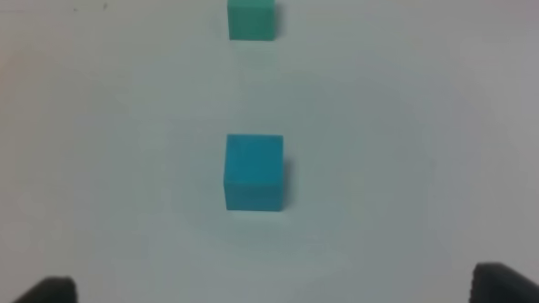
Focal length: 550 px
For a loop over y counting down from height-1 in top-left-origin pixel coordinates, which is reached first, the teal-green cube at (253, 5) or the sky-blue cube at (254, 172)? the sky-blue cube
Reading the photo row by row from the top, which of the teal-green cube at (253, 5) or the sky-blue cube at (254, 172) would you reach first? the teal-green cube
